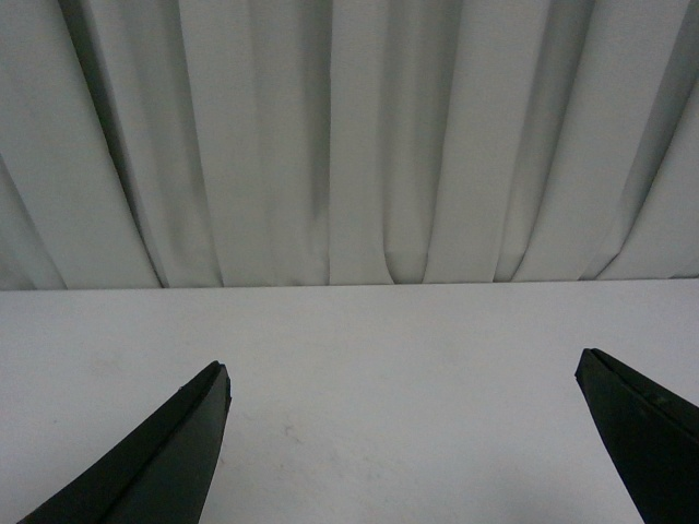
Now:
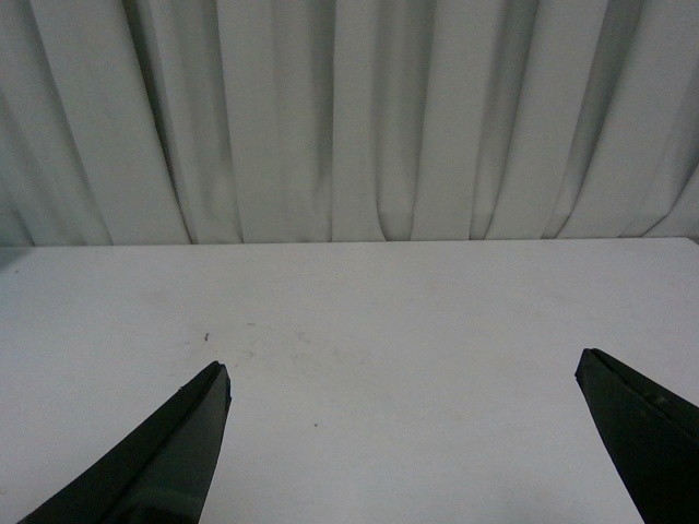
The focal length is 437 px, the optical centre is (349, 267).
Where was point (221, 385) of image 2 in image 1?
on the gripper
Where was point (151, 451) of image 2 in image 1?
on the gripper
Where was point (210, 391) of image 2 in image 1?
on the gripper
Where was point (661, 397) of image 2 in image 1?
on the gripper
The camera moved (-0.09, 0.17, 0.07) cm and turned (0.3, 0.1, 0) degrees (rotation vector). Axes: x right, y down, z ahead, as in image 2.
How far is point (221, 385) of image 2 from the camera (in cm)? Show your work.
Match in image 1: it moves with the camera, so can't triangulate
Depth by eye ~ 9.6 cm
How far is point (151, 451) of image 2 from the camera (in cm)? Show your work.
Match in image 1: it moves with the camera, so can't triangulate
Depth by eye ~ 7.1 cm
